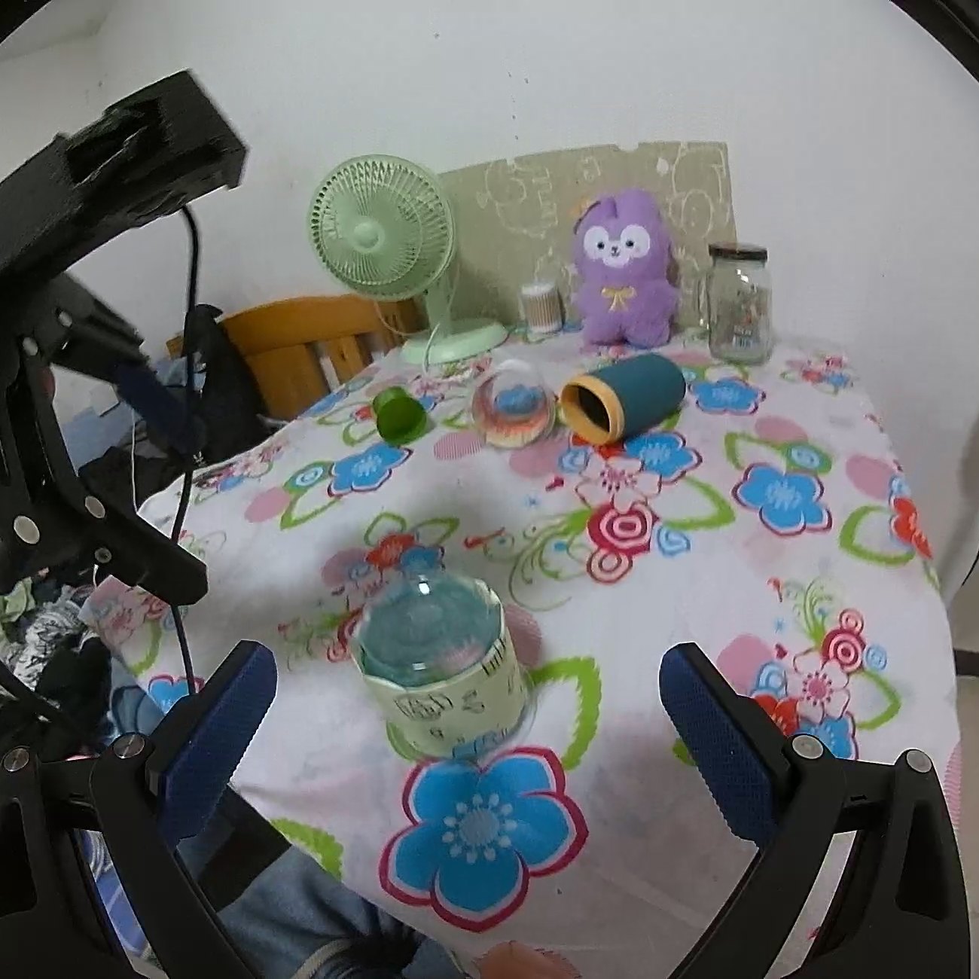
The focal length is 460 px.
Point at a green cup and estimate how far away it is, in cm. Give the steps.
Location: (401, 416)
Edge pixels: (376, 426), (420, 404)
Apparent span = √((420 - 376)² + (426 - 404)²) = 49 px
Real span ≈ 5.0 cm
Distance from the camera = focal length · real span / apparent span = 460 · 5.0 / 49 = 46.9 cm
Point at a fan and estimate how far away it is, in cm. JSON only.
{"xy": [379, 219], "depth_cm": 49.9}
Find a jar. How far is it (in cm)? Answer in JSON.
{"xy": [735, 290], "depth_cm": 41.8}
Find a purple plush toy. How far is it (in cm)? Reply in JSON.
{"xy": [626, 297], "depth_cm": 52.3}
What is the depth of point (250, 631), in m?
0.299
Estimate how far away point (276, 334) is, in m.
0.977
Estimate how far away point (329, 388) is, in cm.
105.9
